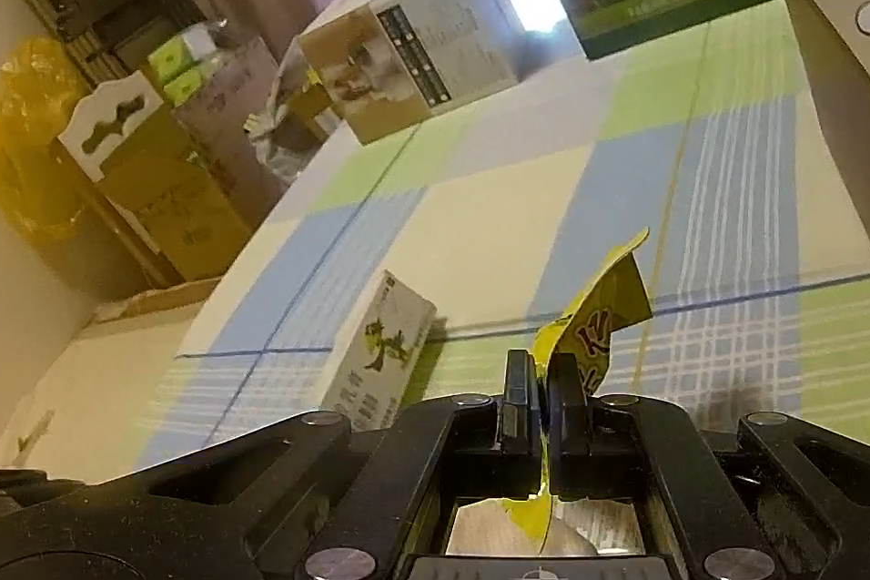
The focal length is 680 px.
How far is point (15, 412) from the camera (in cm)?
124.7
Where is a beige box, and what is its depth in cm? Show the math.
Position in the image: (427, 37)
Edges: (325, 86), (508, 0)
Span in the image = √((508 - 325)² + (86 - 0)²) = 202 px
Actual span ≈ 19.9 cm
Depth = focal length × actual span / span in the image = 680 × 19.9 / 202 = 67.0 cm
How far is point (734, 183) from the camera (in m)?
0.38
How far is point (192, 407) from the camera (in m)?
0.44
